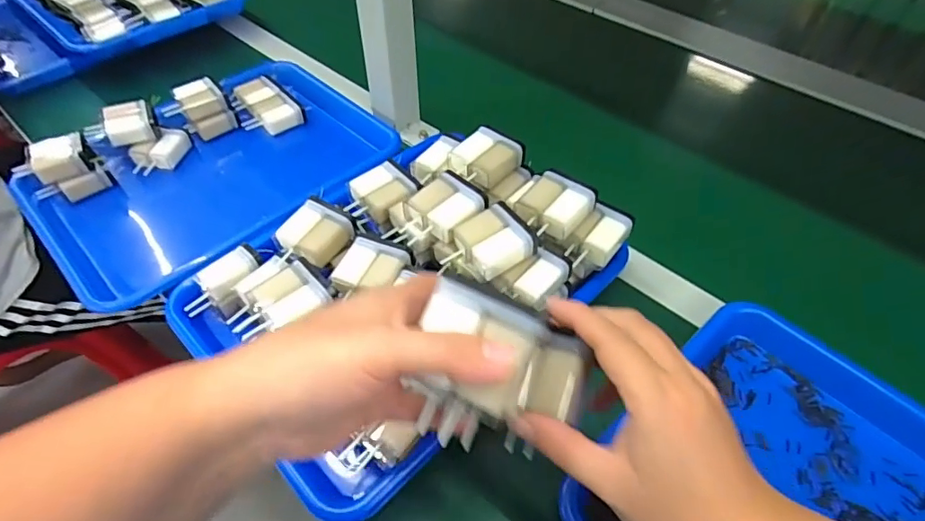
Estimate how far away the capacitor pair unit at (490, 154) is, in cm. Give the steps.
Edge pixels: (460, 142), (512, 172)
Physical size ≈ 5.3 cm
Size in the image = √((512 − 460)² + (172 − 142)²) = 60 px
Focal length ≈ 510 px
Depth = focal length × physical size / size in the image = 510 × 5.3 / 60 = 45.0 cm
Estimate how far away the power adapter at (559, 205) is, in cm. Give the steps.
Edge pixels: (576, 182), (535, 228)
Physical size ≈ 4.9 cm
Size in the image = √((576 − 535)² + (228 − 182)²) = 62 px
Depth = focal length × physical size / size in the image = 510 × 4.9 / 62 = 40.3 cm
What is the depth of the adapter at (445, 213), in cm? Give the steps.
Edge pixels: (396, 241), (464, 179)
Physical size ≈ 7.3 cm
Size in the image = √((464 − 396)² + (241 − 179)²) = 92 px
Depth = focal length × physical size / size in the image = 510 × 7.3 / 92 = 40.5 cm
